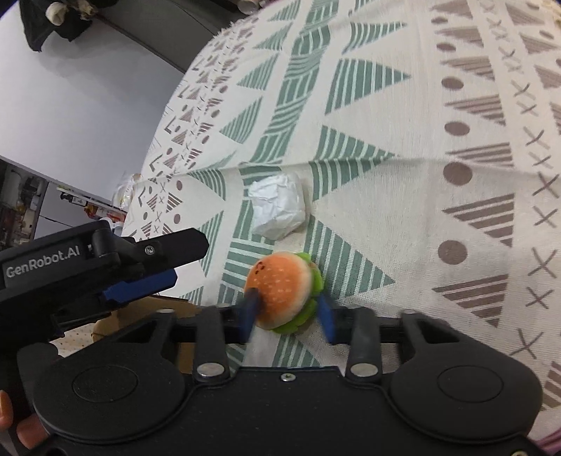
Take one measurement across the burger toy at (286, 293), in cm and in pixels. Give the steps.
Actual size ≈ 4.6 cm
Edge pixels: (273, 253), (298, 328)
Size in pixels = √((298 − 273)² + (328 − 253)²) = 79 px
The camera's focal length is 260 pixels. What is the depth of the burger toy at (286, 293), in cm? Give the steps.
Distance = focal length × actual size / size in pixels = 260 × 4.6 / 79 = 15.1 cm
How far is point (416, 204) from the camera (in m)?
0.144
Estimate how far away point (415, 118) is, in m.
0.157
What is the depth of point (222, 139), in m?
0.320
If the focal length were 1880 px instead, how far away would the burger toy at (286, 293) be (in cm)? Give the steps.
Distance = focal length × actual size / size in pixels = 1880 × 4.6 / 79 = 109.5 cm
